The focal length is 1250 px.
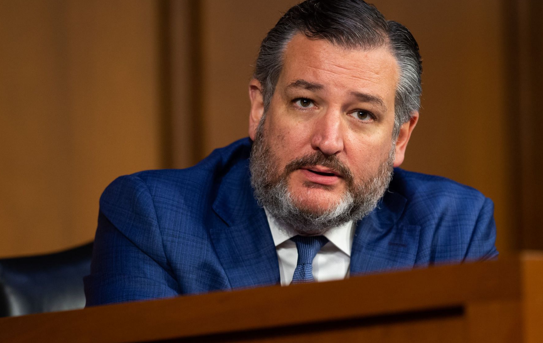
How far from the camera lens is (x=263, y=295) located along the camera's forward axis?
1265 mm

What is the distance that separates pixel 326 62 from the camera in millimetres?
3025

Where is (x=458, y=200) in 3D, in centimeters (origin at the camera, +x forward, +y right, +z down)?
(345, 52, 8)

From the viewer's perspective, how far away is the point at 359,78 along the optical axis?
3035 millimetres

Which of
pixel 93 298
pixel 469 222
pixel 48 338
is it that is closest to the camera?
pixel 48 338

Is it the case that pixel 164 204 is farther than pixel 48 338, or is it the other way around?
pixel 164 204

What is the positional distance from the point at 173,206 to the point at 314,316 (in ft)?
5.65

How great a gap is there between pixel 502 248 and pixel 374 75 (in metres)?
2.76

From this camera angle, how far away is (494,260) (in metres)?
1.07

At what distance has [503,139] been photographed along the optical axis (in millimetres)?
5776

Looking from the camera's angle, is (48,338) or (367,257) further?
(367,257)

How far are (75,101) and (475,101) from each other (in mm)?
1850

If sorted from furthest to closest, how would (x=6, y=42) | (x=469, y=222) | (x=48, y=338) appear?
(x=6, y=42)
(x=469, y=222)
(x=48, y=338)

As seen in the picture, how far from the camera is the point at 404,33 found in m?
3.38

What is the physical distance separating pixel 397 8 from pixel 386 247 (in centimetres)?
288

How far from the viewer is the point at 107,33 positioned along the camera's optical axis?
5.92 metres

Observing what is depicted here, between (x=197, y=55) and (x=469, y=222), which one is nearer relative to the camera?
(x=469, y=222)

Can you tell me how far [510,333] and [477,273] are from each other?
2.5 inches

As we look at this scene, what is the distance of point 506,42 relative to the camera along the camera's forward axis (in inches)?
227

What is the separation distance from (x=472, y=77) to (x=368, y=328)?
468 cm

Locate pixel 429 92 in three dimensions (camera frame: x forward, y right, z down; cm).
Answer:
(574, 72, -36)

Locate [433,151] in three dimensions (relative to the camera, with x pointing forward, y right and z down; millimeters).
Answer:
(5770, 748, -94)

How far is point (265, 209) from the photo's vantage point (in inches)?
126
